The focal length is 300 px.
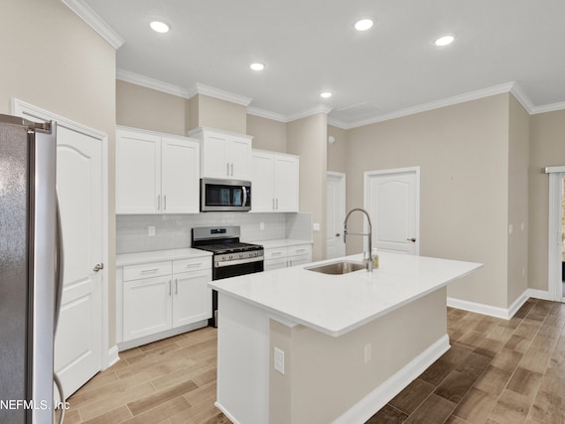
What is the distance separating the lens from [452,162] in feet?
14.3

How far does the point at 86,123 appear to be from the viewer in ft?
7.87

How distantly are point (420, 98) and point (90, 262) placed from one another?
446cm

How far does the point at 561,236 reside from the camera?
182 inches

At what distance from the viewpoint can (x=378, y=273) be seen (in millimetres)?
2503

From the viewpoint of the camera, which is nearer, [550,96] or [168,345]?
[168,345]

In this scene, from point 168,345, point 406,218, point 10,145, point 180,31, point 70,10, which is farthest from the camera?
point 406,218

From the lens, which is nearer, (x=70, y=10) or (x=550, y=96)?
(x=70, y=10)

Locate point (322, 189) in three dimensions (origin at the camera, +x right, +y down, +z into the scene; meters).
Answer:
(0.61, -0.35, 4.72)

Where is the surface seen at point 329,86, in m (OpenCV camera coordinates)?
(0.59, -1.59, 3.88)

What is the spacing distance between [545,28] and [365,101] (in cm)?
210

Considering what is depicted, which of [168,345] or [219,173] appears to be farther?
[219,173]

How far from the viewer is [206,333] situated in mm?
3428

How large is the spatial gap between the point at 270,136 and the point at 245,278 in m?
3.25

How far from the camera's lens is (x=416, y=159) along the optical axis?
4.73m

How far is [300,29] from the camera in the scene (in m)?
2.62

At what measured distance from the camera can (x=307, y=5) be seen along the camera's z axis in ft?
7.58

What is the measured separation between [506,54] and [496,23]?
0.70 m

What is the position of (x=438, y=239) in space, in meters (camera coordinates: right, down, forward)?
(2.27, 0.41, 4.48)

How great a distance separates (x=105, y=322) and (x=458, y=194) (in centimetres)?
450

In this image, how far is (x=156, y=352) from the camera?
2.98 meters

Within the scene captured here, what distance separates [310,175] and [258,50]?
7.32ft

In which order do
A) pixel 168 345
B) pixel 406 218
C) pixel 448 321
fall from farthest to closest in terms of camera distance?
1. pixel 406 218
2. pixel 448 321
3. pixel 168 345
